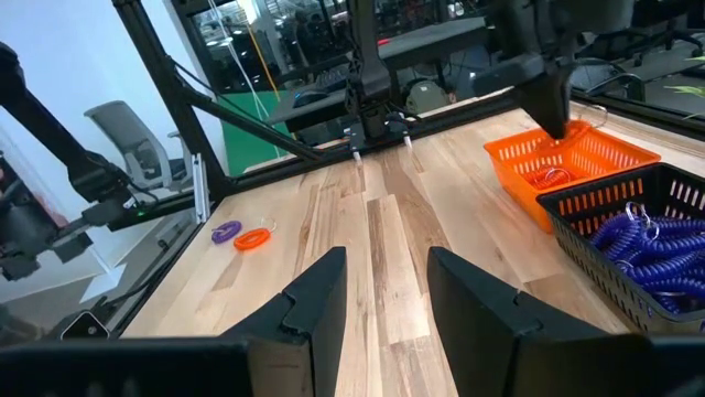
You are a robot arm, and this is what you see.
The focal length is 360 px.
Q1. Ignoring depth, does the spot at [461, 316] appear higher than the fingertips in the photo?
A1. No.

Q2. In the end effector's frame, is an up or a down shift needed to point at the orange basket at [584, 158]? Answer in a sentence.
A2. In the end effector's frame, the vertical direction toward the orange basket at [584, 158] is down.

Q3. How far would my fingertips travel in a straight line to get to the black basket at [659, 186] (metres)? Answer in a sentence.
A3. The black basket at [659, 186] lies roughly 0.319 m from the fingertips.

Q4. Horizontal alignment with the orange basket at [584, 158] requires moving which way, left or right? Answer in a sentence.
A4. In the photo, the orange basket at [584, 158] is found to the right of the gripper.

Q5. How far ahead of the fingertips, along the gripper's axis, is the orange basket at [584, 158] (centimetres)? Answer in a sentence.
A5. Counting only the direction the gripper points, the orange basket at [584, 158] is ahead of the jaw tips by 31.0 cm.

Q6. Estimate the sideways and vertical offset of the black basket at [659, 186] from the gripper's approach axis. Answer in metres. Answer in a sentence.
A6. The in-plane displacement from the gripper axis to the black basket at [659, 186] amounts to 0.249 m right and 0.041 m down.

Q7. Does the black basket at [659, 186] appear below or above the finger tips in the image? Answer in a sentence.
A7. The black basket at [659, 186] appears above the finger tips in the image.

